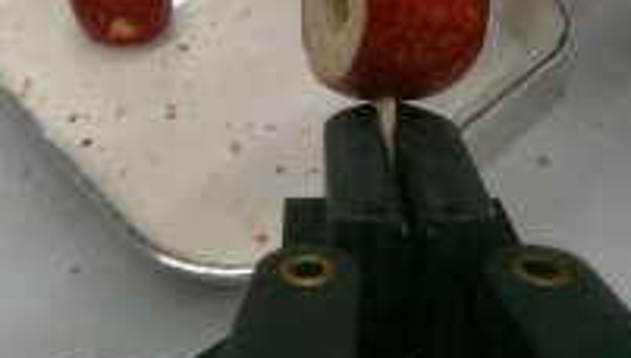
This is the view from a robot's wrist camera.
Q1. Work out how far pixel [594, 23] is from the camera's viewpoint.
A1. 23.2 cm

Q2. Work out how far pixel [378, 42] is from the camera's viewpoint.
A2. 8.1 cm

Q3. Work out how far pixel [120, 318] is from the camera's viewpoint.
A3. 15.3 cm

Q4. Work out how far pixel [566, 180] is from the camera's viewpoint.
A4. 18.8 cm

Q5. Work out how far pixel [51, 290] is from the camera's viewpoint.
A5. 15.6 cm

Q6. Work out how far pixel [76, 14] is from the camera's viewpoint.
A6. 19.5 cm

